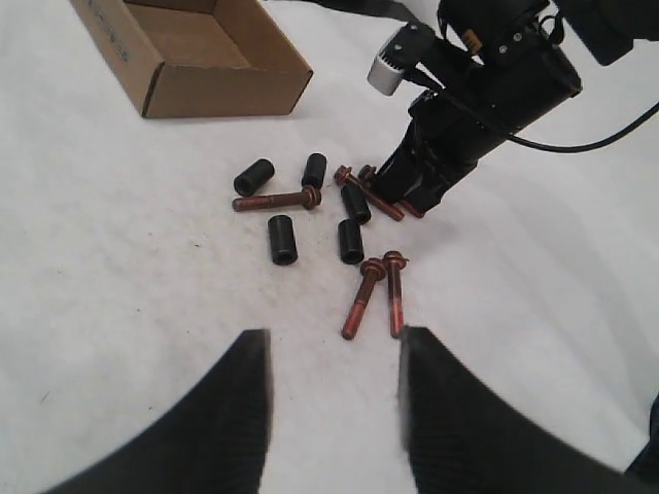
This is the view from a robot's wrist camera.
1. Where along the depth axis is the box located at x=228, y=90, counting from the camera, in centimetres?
40.8 cm
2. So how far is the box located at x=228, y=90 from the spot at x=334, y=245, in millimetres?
151 mm
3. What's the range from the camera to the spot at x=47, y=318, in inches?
10.1 in
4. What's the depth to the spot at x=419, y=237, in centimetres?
46.0 cm
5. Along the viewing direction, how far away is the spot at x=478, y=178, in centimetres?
59.0 cm
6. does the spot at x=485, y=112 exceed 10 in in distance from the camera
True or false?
True
